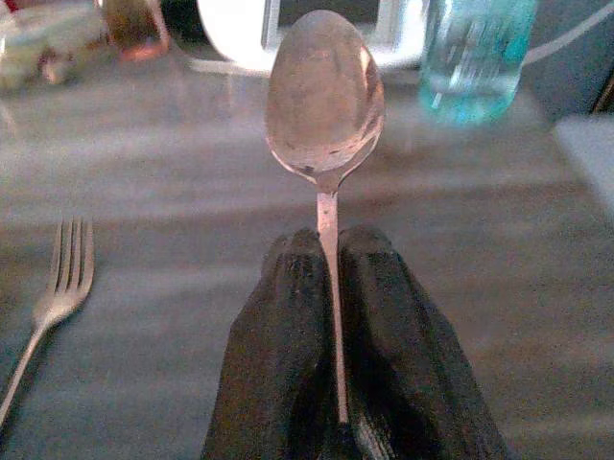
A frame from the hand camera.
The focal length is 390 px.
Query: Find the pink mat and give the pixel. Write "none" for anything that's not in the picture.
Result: none
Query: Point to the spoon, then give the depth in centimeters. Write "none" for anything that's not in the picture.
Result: (325, 90), 13cm
